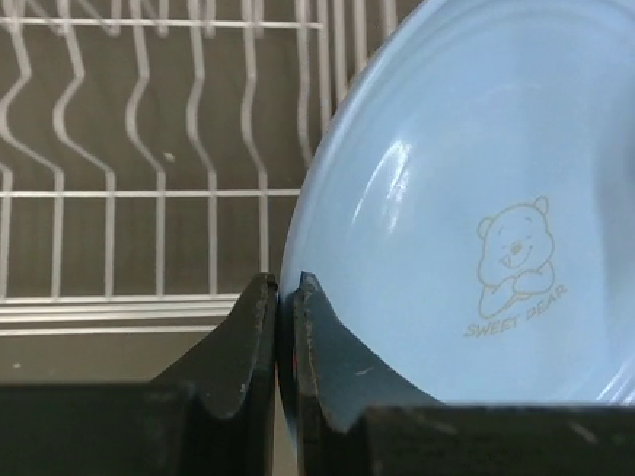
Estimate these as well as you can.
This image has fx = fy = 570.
Question: Distance between point [25, 98] and point [302, 386] please
(Unit: centimetres) Just the number.
Answer: 34.1

Question: Distance between point [491, 111] and point [401, 73] please
(Unit: centimetres) Just the number.
Answer: 4.0

Question: Distance between point [243, 220] and point [125, 74] please
(Unit: centimetres) Just the number.
Answer: 12.3

Question: I'd like the distance from the camera to point [25, 98]. (Unit: centimetres) Just the number.
Answer: 34.6

Question: What's the depth of point [401, 73] in this frame? (Unit: centimetres) Just the number.
Answer: 14.4

Question: camera to point [302, 386] longer than camera to point [424, 38]? Write 1 for yes and 0 for no.
Answer: 0

